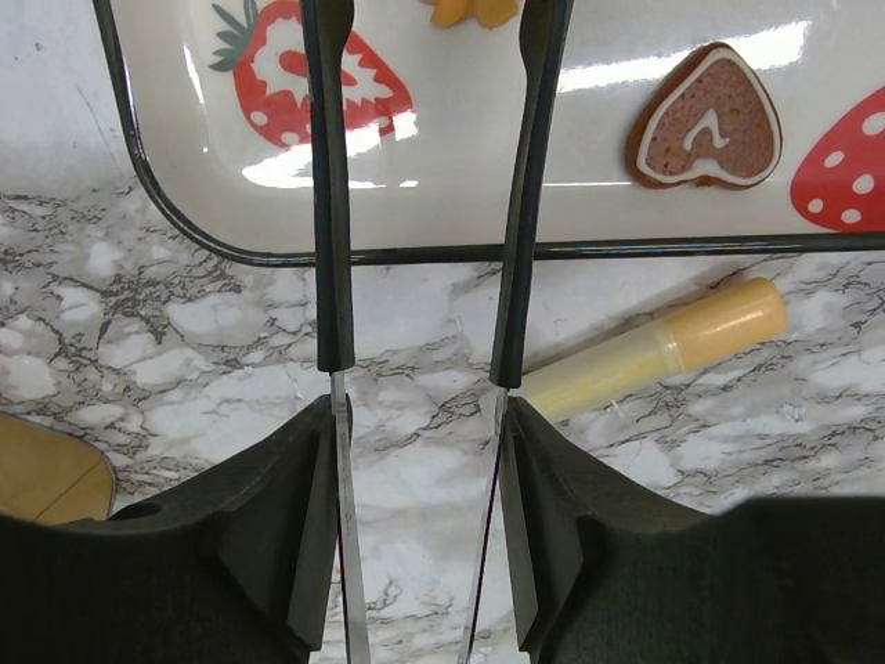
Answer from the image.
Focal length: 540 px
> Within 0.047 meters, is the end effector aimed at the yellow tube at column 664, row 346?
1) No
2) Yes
1
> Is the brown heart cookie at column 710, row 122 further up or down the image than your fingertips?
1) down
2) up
2
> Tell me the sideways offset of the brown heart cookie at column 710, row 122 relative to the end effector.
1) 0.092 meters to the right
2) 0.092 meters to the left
1
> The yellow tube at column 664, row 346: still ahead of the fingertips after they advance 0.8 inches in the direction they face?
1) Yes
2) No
1
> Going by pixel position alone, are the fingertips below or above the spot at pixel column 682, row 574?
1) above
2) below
1
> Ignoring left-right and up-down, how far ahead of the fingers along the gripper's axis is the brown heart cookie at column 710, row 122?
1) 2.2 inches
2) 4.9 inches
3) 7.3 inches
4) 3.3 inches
4
